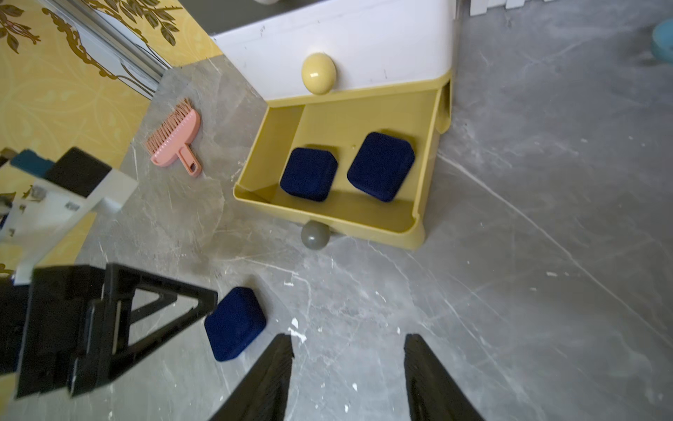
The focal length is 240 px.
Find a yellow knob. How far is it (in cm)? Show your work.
Location: (319, 71)
Edge pixels: (301, 73), (335, 73)
Span in pixels = 335 - 301 = 34 px
True span ≈ 2.8 cm
Depth = focal length × true span / span in pixels = 240 × 2.8 / 34 = 19.8 cm
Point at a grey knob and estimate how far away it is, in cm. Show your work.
Location: (314, 231)
Edge pixels: (301, 231), (328, 239)
Span in pixels = √((328 - 301)² + (239 - 231)²) = 28 px
True span ≈ 2.8 cm
Depth = focal length × true span / span in pixels = 240 × 2.8 / 28 = 24.0 cm
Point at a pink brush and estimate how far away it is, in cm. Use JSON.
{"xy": [167, 144], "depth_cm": 45.6}
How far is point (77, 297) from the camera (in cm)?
17.1
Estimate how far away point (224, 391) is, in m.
0.254
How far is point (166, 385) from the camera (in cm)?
28.3
